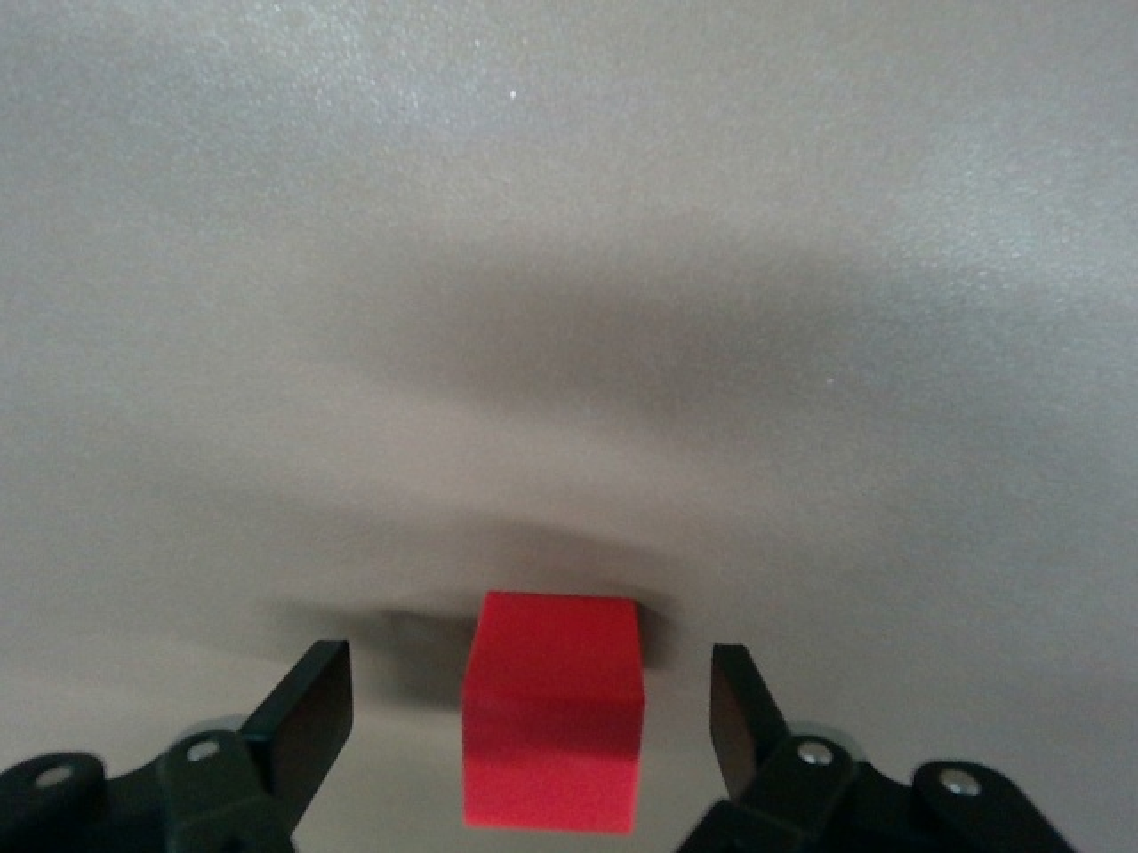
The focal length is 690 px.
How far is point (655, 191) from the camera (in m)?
0.13
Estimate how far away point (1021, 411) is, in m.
0.14
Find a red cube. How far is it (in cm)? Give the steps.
Pixel: (553, 733)
Endpoints: (461, 707), (642, 717)
Size in pixels = sqrt((642 - 461)^2 + (717 - 707)^2) = 181 px
Physical size: about 3.4 cm
Depth = focal length * physical size / size in pixels = 690 * 3.4 / 181 = 13.0 cm
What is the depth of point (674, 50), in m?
0.12
